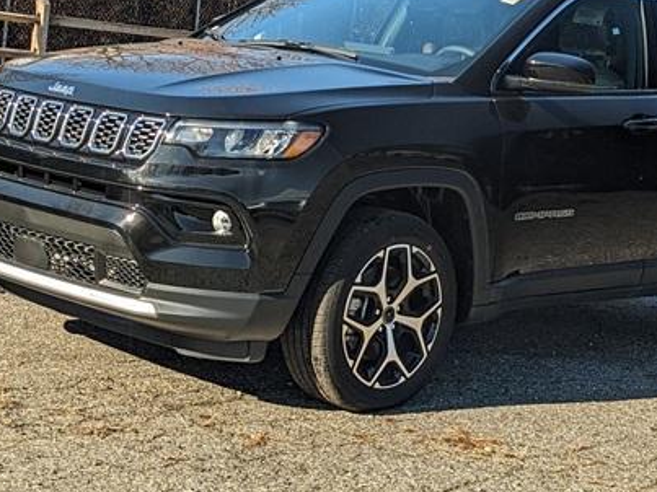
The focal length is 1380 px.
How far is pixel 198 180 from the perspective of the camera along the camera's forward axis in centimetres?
492

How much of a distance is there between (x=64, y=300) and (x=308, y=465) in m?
1.16

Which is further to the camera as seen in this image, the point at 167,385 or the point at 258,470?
the point at 167,385

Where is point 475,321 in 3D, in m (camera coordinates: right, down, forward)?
(0.63, 0.32, 5.87)

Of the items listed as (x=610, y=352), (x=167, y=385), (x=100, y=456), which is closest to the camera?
(x=100, y=456)

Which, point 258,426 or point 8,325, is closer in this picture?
point 258,426

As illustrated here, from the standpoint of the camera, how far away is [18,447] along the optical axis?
4.70 m

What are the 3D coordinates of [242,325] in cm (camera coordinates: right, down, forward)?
(-31, 28, 500)

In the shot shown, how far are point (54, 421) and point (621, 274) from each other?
9.15 ft

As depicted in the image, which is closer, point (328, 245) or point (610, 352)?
point (328, 245)

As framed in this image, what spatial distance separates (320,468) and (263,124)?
1239mm

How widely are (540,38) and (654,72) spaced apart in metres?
0.89

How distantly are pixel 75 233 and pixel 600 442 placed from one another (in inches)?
86.8

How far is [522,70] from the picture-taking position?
5.85 m

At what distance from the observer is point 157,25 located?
2183cm

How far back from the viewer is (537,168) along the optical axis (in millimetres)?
5846

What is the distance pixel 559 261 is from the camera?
609 centimetres

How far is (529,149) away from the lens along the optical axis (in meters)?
5.81

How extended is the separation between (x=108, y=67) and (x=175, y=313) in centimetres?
110

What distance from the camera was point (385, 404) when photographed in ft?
18.0

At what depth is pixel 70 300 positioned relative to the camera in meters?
5.17

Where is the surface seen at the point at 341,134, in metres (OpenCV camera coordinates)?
(0.05, -0.42, 5.12)

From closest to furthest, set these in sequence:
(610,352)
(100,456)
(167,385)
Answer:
(100,456) → (167,385) → (610,352)
